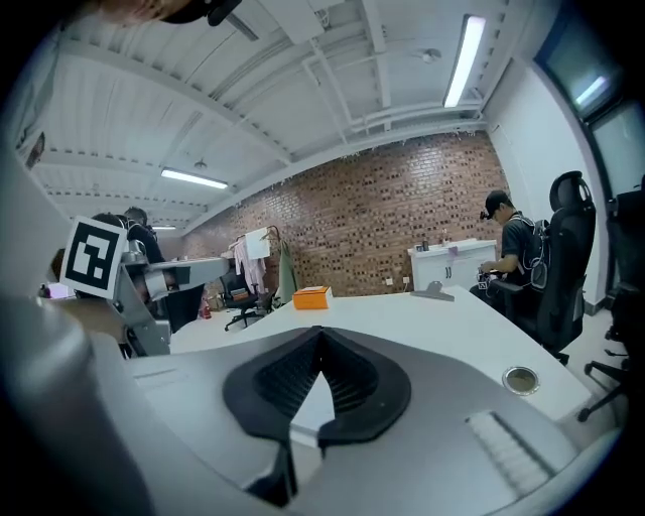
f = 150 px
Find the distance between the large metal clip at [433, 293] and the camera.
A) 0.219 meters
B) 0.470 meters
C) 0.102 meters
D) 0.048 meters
B)
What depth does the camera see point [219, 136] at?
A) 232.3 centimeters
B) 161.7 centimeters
B)
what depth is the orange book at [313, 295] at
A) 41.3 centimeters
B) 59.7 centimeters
B)
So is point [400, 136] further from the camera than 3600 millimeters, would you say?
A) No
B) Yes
A)
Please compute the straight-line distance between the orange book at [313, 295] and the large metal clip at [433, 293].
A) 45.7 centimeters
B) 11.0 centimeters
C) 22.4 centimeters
A)
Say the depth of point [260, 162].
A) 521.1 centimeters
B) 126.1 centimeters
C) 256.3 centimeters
C)
